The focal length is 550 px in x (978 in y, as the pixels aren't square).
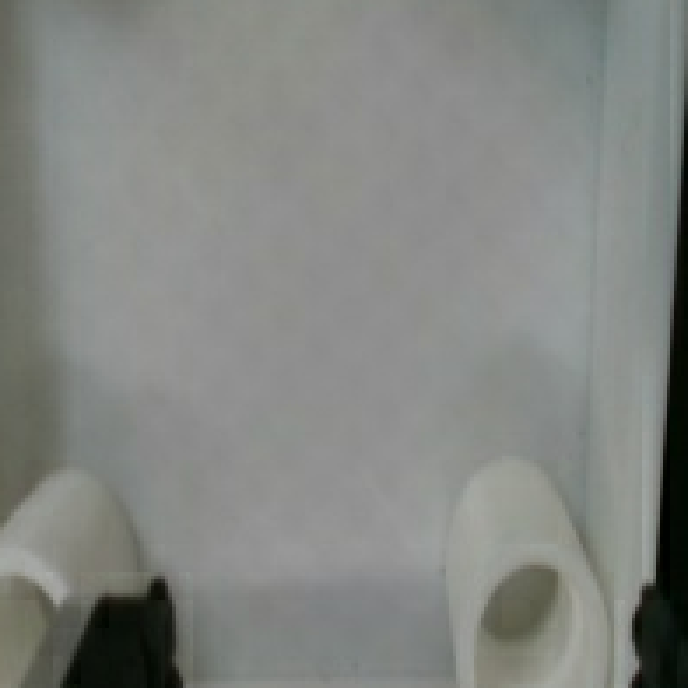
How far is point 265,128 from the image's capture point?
132mm

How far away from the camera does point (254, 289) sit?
137 millimetres

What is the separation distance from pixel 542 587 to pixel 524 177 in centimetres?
6.0

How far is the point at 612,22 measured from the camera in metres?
0.124

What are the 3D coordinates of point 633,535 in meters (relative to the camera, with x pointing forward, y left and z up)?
(0.118, -0.063, -0.023)

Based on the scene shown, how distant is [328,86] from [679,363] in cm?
9.5

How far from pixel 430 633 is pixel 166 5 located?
0.109 meters

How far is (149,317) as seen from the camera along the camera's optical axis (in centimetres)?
13.9

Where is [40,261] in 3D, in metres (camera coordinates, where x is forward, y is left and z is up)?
(0.138, 0.073, 0.011)

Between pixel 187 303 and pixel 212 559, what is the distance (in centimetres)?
3.8

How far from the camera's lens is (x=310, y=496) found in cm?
14.3

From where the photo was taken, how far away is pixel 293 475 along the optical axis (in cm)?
14.3

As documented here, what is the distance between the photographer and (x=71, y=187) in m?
0.135

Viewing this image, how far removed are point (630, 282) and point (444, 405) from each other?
1.78 inches

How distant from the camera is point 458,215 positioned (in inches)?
5.23

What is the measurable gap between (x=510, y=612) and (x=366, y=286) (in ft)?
0.201

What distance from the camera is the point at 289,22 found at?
129 mm

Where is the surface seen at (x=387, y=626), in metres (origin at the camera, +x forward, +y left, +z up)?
(0.147, -0.012, -0.042)
